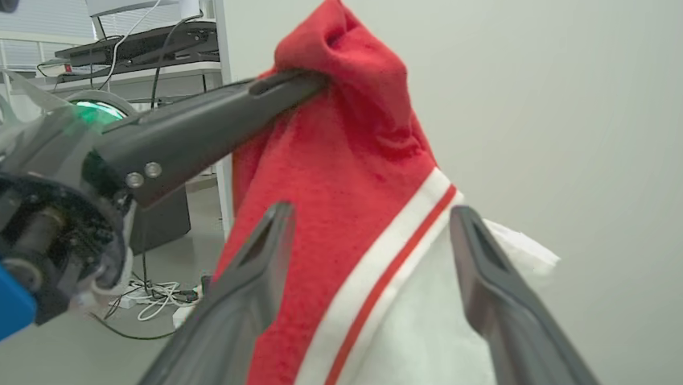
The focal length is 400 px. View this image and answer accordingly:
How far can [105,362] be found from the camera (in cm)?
110.9

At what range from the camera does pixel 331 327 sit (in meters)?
0.118

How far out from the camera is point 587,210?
1.909 feet

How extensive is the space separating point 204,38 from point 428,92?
67.5 cm

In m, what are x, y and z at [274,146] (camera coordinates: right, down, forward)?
(-0.022, -0.015, 0.132)

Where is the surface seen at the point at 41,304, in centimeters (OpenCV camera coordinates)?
(-8.1, 3.0, 11.1)

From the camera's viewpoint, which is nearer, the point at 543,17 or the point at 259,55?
the point at 543,17

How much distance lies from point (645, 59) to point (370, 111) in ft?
1.911

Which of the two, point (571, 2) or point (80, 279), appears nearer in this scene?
point (80, 279)

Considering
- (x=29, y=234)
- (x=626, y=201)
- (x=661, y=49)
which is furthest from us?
(x=626, y=201)

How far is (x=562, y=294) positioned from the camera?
62.6 centimetres

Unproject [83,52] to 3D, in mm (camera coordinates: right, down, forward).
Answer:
(-816, -442, 1297)

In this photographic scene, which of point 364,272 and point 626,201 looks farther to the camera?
point 626,201

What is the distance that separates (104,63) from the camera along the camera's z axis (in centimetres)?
126.8

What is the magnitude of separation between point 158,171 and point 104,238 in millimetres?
26

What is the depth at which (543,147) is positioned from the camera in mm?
596

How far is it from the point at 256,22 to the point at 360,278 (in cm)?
80.9

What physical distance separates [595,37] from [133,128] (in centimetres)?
62.3

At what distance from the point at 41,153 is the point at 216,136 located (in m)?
0.049

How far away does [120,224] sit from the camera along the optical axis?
12.4cm

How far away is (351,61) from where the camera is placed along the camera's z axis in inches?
4.40

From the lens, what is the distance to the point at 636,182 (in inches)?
21.27

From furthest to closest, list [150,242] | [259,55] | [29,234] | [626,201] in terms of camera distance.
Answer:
1. [150,242]
2. [259,55]
3. [626,201]
4. [29,234]
